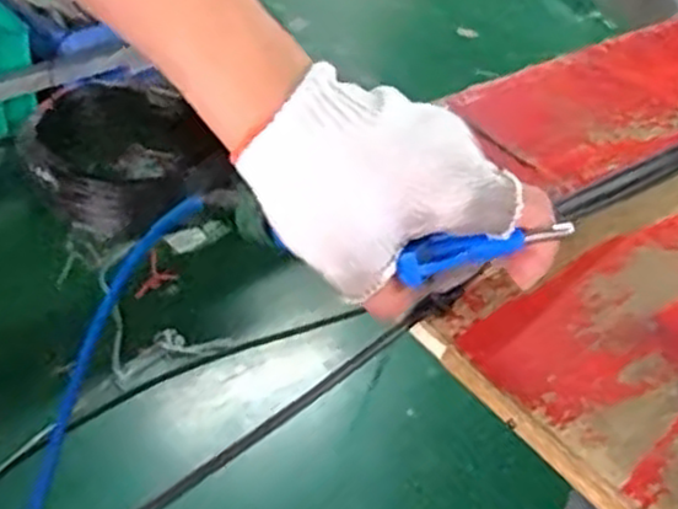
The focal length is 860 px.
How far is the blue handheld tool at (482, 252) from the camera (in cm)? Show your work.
Edge pixels: (395, 279), (571, 222)
Real size parallel to the image plane ≈ 8.3 cm
Size in pixels = sqrt((571 - 395)^2 + (279 - 222)^2) = 185 px
Distance from the camera = focal length * real size / size in pixels = 860 * 8.3 / 185 = 38.6 cm
